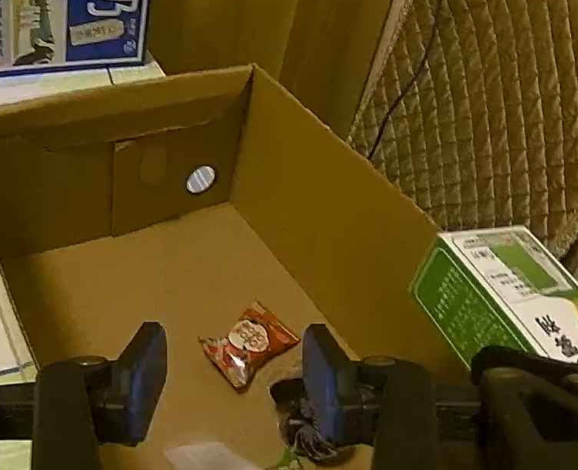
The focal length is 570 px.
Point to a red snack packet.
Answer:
(248, 344)

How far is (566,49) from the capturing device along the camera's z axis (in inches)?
24.51

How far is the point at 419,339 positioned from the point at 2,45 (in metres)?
0.491

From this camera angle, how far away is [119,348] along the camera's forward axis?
0.353 metres

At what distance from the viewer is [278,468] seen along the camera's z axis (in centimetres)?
31.9

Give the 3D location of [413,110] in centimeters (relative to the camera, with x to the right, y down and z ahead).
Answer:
(18.9, -18.4, 83.3)

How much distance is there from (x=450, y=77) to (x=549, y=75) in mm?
160

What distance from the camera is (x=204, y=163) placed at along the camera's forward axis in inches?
17.06

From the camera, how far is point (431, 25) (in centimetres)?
77.6

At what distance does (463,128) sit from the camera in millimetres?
769

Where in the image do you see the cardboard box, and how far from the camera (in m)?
[328, 163], 0.364 m

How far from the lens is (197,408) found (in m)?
0.336

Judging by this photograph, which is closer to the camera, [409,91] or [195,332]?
[195,332]

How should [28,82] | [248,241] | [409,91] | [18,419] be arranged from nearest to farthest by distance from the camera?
[18,419] < [248,241] < [28,82] < [409,91]

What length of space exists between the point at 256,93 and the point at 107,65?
275 mm

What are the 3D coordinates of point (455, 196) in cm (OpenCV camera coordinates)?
(23.7, -5.2, 79.4)

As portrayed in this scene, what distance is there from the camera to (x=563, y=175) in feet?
2.124

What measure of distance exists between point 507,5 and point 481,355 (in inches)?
25.52

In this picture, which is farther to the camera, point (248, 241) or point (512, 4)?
point (512, 4)
